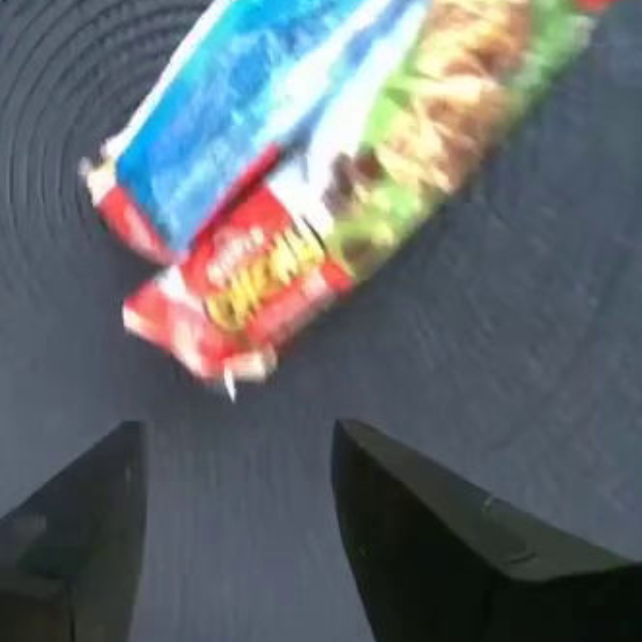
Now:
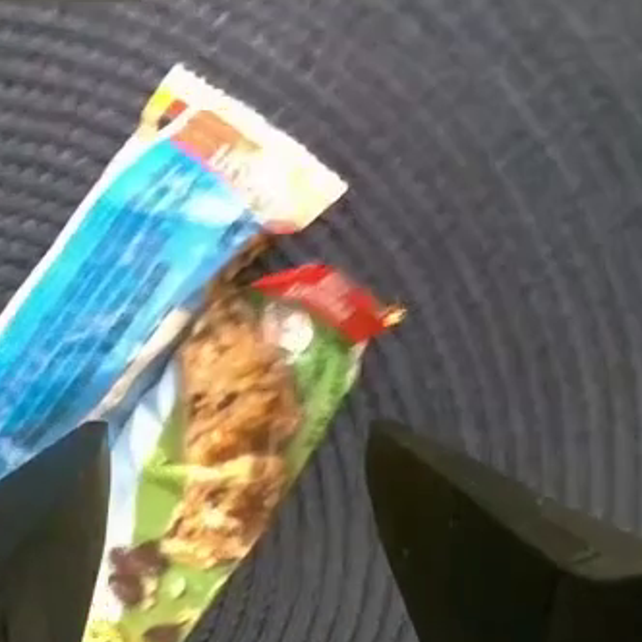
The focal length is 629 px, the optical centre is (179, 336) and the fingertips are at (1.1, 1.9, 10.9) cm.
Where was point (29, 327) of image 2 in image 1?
out of view
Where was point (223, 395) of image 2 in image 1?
[470, 11]
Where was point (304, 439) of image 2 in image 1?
[535, 74]
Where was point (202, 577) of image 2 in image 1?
[406, 197]
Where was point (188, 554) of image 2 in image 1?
[403, 170]
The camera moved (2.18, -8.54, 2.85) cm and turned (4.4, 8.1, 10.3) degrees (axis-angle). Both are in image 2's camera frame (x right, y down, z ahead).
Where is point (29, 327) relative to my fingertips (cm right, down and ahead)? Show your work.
Match in image 1: out of view, so can't triangulate
Depth ~ 11.3 cm
Right of the camera = (x - centre x) * depth / focal length = (29 - 179) * 11.3 / 629 = -2.7 cm
Down from the camera = (y - centre y) * depth / focal length = (327 - 336) * 11.3 / 629 = -0.2 cm
From the fingertips = (right, down, depth) - fingertips = (-2.7, -0.2, 11.3) - (1.1, 1.9, 10.9) = (-3.8, -2.1, 0.4) cm
Would closing now pinch that exact spot? maybe
